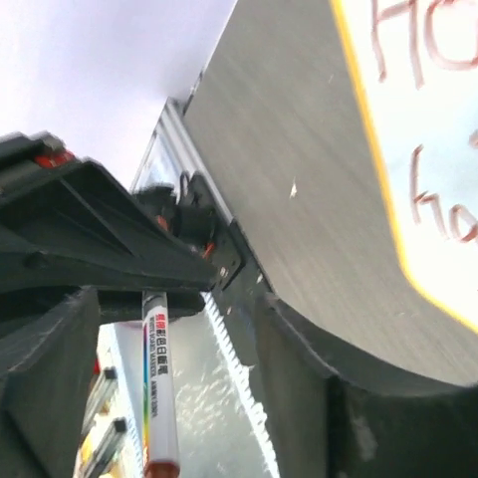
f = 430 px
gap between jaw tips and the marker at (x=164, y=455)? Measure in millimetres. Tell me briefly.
That's about 51 millimeters.

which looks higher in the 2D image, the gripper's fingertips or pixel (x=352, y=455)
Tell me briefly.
In the 2D image, the gripper's fingertips appear higher than pixel (x=352, y=455).

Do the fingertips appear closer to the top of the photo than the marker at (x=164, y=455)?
Yes.

